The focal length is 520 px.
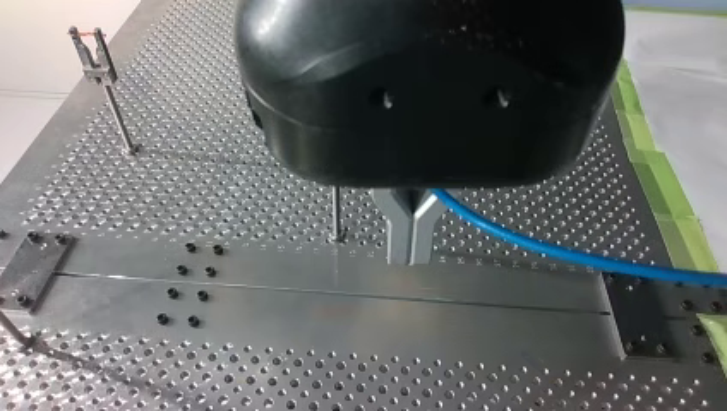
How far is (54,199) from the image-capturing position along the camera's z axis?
0.617 m

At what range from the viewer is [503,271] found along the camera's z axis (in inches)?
22.30

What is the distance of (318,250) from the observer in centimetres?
57.8

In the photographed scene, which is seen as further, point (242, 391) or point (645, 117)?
point (645, 117)

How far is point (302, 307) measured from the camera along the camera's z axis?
528mm

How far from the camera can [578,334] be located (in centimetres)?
51.6

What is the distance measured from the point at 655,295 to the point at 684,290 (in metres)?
0.037

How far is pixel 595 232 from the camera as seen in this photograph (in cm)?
60.8

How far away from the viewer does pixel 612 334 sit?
1.697 feet

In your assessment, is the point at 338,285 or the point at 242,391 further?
the point at 338,285

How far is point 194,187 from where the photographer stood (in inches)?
25.11

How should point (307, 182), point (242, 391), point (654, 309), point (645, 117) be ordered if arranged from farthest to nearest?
point (645, 117) > point (307, 182) > point (654, 309) > point (242, 391)

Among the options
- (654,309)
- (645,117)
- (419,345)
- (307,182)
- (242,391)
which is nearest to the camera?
(242,391)

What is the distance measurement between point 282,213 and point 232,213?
0.058 metres

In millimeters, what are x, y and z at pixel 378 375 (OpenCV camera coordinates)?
(9, 146, 479)

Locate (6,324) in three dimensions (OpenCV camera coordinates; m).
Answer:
(-0.320, 0.095, 0.462)

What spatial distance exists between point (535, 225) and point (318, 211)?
0.844 feet

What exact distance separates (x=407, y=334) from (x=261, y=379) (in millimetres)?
143

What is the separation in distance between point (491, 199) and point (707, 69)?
1.699ft

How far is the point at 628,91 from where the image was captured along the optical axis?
80.0 cm

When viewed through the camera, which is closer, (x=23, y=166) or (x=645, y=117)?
(x=23, y=166)

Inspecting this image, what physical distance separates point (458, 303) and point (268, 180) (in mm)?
281

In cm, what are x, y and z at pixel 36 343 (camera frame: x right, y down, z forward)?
(-31.1, 11.9, 49.1)
